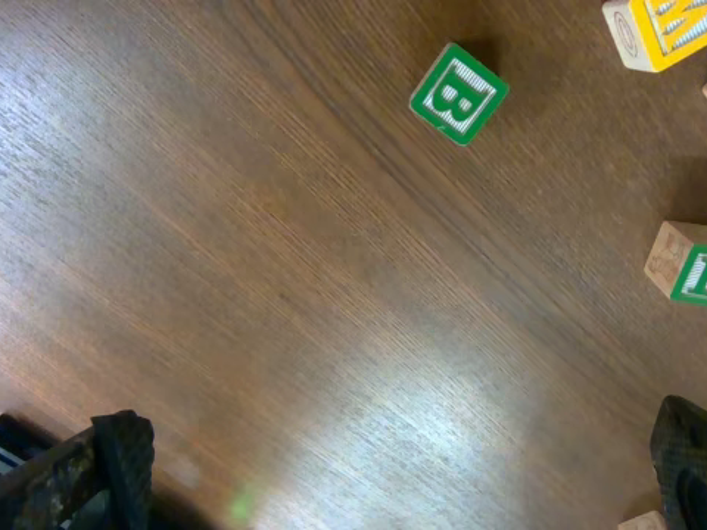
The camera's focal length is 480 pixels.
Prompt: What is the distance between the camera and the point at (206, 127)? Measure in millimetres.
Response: 242

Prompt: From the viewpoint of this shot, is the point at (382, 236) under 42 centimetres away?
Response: Yes.

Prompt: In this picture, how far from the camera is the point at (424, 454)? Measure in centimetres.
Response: 31.9

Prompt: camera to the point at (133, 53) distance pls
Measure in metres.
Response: 0.232

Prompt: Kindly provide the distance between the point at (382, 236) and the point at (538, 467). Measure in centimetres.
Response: 19.4

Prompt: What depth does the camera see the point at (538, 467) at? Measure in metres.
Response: 0.311

